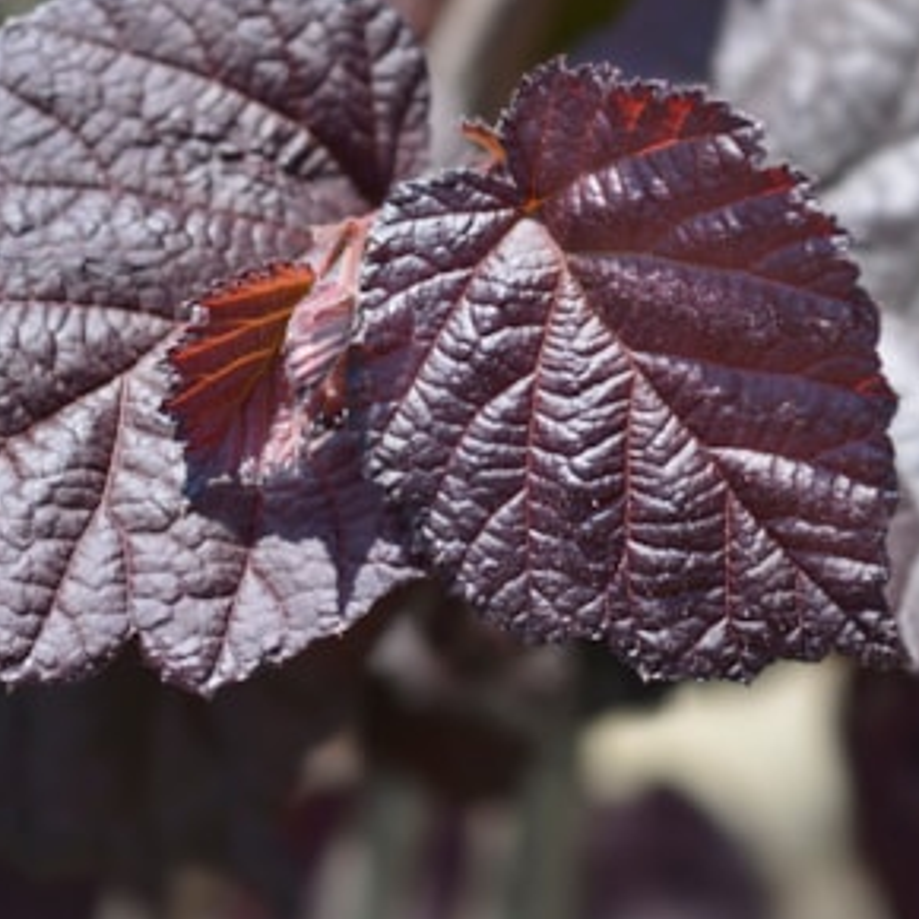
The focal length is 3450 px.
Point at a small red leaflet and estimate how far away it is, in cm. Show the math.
Location: (267, 359)
Edge pixels: (198, 473), (350, 220)
Size in pixels = √((350 - 198)² + (473 - 220)²) = 295 px
Actual size ≈ 2.5 cm
Distance = focal length · actual size / size in pixels = 3450 · 2.5 / 295 = 29.2 cm
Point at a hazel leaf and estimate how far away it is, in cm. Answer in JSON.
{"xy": [74, 337], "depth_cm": 29.3}
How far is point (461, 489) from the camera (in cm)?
28.2
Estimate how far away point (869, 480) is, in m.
0.282
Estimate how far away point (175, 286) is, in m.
0.298
